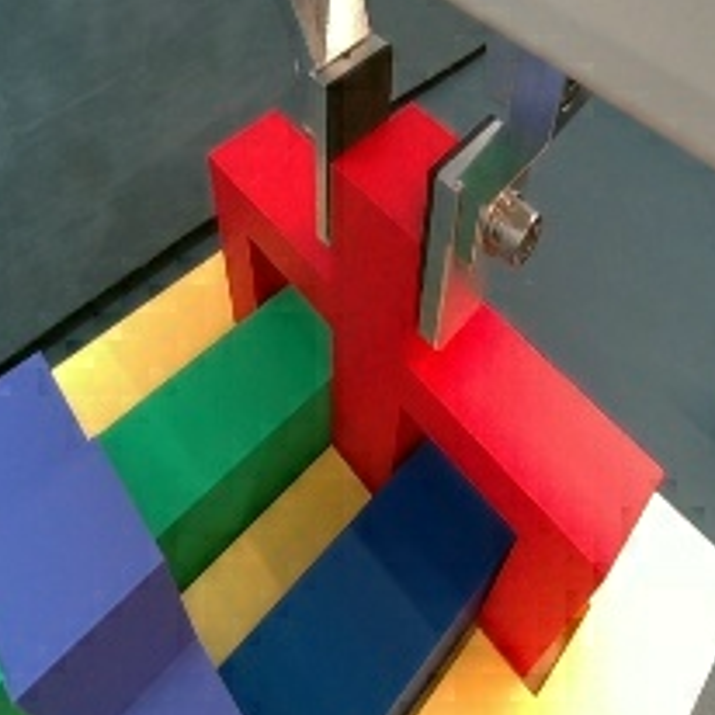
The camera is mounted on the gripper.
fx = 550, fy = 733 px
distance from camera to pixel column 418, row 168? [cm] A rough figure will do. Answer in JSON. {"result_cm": 14}
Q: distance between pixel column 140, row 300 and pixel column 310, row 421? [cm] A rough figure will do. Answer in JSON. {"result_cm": 17}
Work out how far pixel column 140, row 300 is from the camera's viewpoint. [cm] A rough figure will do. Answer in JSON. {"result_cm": 32}
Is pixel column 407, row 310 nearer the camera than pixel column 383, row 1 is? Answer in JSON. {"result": true}
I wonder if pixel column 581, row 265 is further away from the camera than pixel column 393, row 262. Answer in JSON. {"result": true}
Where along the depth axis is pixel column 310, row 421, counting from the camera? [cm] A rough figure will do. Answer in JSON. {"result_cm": 19}
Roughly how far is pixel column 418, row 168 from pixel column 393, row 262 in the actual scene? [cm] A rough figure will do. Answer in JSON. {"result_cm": 2}
